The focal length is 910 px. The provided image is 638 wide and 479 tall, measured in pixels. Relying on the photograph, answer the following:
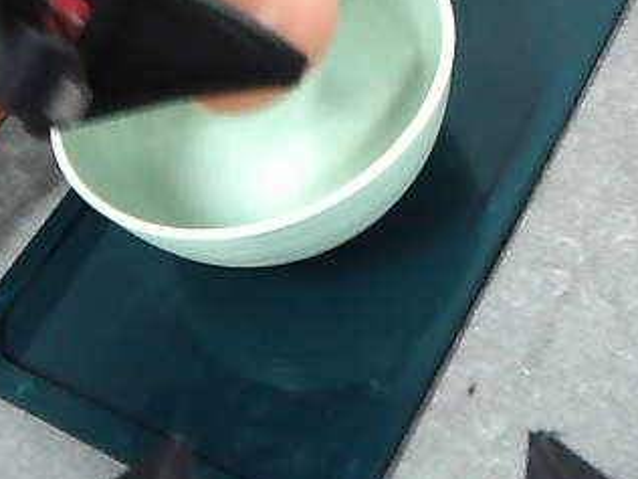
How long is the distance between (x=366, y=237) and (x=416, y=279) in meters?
0.026

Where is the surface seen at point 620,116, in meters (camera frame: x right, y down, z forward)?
(0.108, -0.044, 0.322)

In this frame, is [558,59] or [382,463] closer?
[382,463]

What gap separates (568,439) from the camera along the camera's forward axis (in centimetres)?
26.9

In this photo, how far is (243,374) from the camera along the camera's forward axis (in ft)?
0.994

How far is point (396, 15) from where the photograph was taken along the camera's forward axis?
312mm

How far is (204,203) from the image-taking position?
12.68 inches

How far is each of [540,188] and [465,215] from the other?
0.093 ft

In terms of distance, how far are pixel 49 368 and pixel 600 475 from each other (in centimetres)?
25.0

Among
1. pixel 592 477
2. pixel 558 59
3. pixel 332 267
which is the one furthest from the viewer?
pixel 558 59

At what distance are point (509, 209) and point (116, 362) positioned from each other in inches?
5.71

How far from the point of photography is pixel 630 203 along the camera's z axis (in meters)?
0.304

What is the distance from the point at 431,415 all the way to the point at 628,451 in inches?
2.34

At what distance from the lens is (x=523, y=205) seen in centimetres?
31.1

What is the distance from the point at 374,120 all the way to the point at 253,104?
0.062m

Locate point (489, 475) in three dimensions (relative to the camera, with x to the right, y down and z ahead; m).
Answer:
(0.051, 0.070, 0.270)

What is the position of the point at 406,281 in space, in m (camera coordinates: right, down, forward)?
(0.030, 0.014, 0.305)

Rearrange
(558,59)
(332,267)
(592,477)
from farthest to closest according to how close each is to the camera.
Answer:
(558,59), (332,267), (592,477)

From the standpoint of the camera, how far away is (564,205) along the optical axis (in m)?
0.310

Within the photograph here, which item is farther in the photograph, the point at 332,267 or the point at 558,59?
the point at 558,59

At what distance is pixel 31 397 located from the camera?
1.034 ft

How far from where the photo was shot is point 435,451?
0.277 m

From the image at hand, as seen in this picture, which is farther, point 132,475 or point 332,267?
point 332,267
